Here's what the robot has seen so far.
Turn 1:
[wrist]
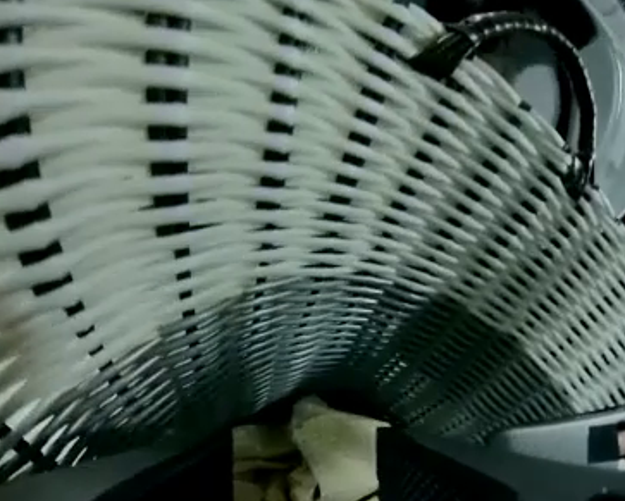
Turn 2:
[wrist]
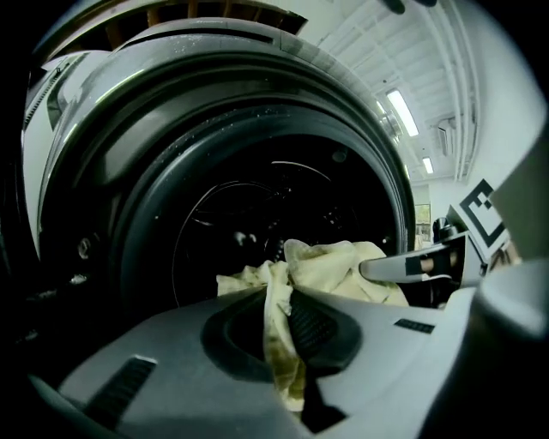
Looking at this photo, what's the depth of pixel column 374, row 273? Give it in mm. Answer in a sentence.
The picture puts pixel column 374, row 273 at a depth of 132 millimetres.
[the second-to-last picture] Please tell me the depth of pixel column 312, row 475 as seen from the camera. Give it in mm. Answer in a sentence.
Relative to the camera, pixel column 312, row 475 sits at a depth of 137 millimetres.
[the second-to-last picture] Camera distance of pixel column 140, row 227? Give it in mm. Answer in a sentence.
From where the picture was taken, pixel column 140, row 227 is about 65 millimetres away.
